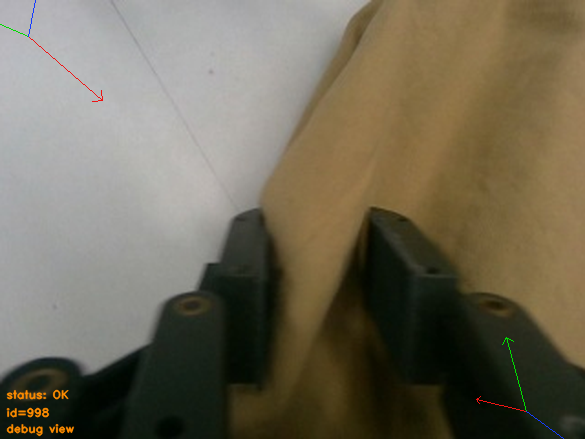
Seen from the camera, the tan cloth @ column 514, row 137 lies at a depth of 114 mm.
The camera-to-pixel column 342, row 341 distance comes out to 90 mm.
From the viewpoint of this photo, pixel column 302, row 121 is 127 mm away.
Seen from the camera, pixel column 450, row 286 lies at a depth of 71 mm.
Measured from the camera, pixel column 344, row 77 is 103 mm away.
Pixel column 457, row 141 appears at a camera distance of 116 mm.
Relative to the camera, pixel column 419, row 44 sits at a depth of 118 mm.
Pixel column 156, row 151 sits 123 mm from the camera.
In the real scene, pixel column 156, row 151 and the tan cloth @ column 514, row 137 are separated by 106 mm, point to point.
